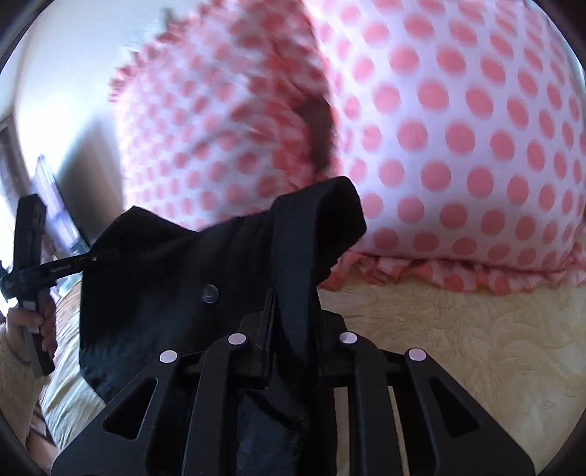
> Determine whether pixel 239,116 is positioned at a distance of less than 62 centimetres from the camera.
Yes
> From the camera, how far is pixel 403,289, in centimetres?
20.9 centimetres
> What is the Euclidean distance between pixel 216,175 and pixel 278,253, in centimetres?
22.0 centimetres
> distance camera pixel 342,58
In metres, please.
0.176 metres
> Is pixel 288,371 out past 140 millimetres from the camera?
No
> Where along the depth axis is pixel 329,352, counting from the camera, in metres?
0.072 metres
